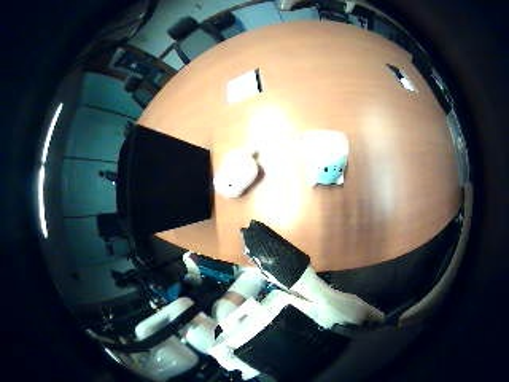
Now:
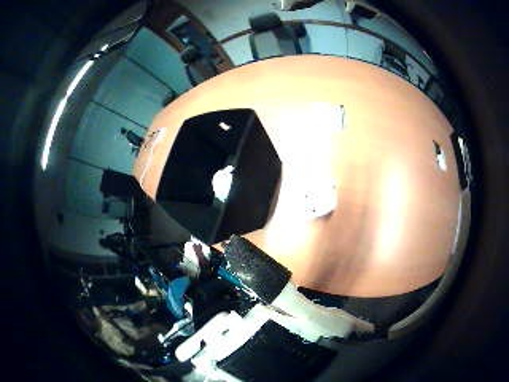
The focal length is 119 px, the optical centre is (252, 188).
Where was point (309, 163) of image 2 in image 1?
[232, 139]
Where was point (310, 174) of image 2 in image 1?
[235, 149]
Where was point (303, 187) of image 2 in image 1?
[231, 165]
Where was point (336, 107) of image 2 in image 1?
[251, 73]
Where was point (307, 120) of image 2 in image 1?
[225, 99]
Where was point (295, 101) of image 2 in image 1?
[214, 87]
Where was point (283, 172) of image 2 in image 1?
[212, 158]
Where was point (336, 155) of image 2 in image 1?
[256, 119]
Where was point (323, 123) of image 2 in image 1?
[240, 95]
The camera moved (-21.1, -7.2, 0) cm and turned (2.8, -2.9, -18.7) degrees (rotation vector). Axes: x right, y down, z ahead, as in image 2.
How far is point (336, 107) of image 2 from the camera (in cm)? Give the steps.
Match in image 1: (251, 73)
Lens distortion: too large to triangulate
Estimated depth: about 40.3 cm
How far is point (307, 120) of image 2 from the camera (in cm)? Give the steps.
Match in image 1: (225, 99)
Lens distortion: too large to triangulate
Estimated depth: about 45.4 cm
